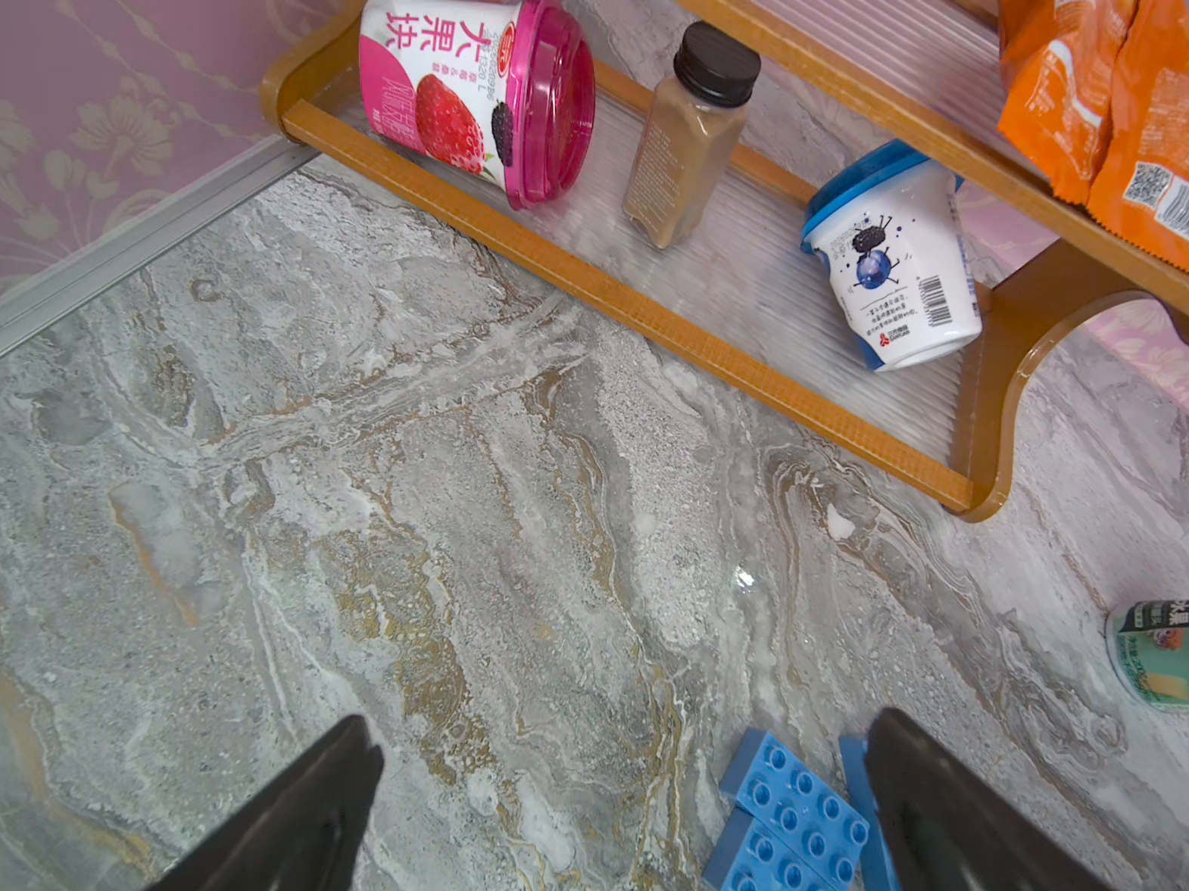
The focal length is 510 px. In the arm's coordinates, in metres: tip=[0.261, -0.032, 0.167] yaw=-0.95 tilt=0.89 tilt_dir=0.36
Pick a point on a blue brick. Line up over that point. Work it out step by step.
Blue brick: pixel (773, 786)
Where the gripper would land: (521, 693)
Error right in the image ≈ 0.114 m
Error up in the image ≈ -0.038 m
Image right, in the arm's axes = (cos(yaw), sin(yaw)) = (cos(-0.95), sin(-0.95)) = (0.582, -0.813)
Image up, in the arm's axes = (-sin(yaw), cos(yaw)) = (0.813, 0.582)
Move = error right × image right + error up × image up = 0.114 × (0.582, -0.813) + (-0.038) × (0.813, 0.582) = (0.035, -0.115) m
Target = tip + move = (0.261, -0.032) + (0.035, -0.115) = (0.296, -0.147) m
Distance to move = √(0.035² + (-0.115)²) = 0.120 m
Already lined up (within 0.02 m)? 0.120 ≥ 0.02, so no
